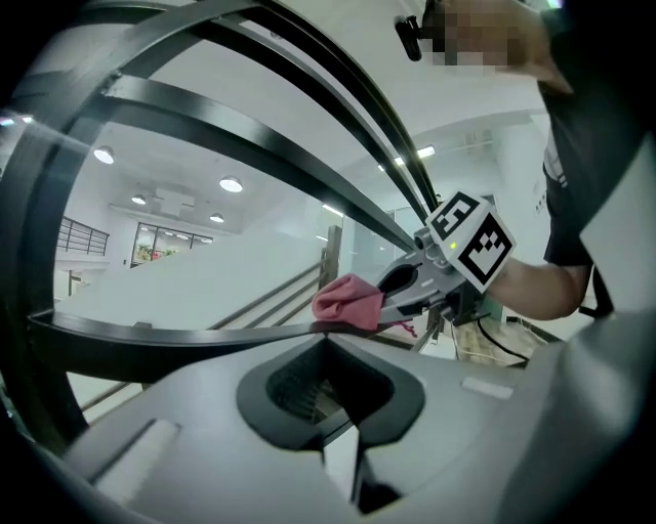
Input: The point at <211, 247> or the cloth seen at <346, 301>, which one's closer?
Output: cloth seen at <346, 301>
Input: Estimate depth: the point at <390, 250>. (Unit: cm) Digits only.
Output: 326.1
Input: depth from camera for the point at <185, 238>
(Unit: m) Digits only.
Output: 4.887
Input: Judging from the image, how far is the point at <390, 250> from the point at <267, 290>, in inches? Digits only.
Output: 107.7
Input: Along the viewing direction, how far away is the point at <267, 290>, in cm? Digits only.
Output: 146.9
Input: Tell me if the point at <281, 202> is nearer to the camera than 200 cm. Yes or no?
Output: No
